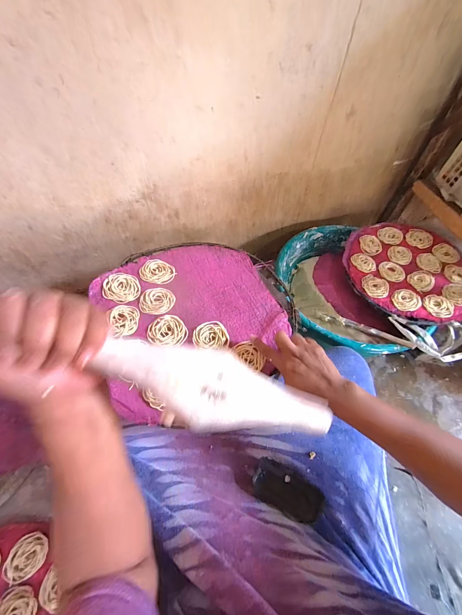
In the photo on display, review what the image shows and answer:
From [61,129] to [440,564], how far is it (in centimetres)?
104.3

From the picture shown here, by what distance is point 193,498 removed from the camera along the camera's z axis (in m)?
0.392

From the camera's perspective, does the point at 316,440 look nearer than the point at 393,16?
Yes

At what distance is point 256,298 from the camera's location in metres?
0.571

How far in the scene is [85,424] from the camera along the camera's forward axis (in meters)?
0.240

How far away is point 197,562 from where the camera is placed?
0.982 feet

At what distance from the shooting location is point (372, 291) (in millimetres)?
699

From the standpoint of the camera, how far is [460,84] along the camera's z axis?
0.685 metres

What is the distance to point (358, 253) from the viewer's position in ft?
2.536

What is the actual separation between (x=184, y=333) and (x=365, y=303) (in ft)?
1.698

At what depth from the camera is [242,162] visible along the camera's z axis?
0.678 metres

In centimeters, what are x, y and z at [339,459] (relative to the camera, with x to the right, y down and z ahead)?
(18.4, 25.7, 44.8)

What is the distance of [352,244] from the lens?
2.593ft

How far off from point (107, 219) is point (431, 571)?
38.18 inches

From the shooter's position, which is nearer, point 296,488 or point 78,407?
point 78,407

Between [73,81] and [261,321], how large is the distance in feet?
1.731

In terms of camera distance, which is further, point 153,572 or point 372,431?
point 372,431

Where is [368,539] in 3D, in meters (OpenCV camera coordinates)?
(0.207, 0.348, 0.395)

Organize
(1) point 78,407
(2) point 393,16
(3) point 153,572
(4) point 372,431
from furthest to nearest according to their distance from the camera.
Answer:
(2) point 393,16 > (4) point 372,431 > (3) point 153,572 > (1) point 78,407

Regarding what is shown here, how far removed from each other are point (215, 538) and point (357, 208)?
39.00 inches

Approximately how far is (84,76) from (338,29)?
0.489 m

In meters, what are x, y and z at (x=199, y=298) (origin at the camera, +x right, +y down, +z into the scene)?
(-0.065, -0.018, 0.571)

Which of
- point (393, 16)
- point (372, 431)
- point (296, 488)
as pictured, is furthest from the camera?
point (393, 16)
